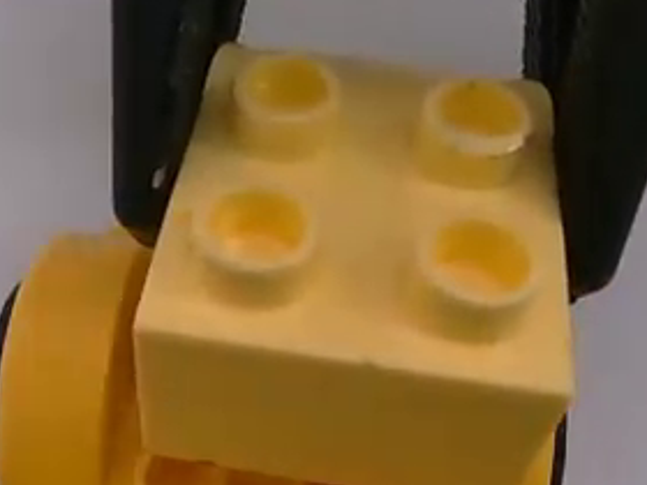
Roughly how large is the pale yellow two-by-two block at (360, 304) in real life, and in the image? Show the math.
Actual size ≈ 3.9 cm
Opposite edges: (337, 484), (391, 65)
Size in pixels = sqrt((391 - 337)^2 + (484 - 65)^2) = 422 px
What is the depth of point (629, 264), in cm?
13.7
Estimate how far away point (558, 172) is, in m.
0.08
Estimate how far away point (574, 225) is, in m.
0.07
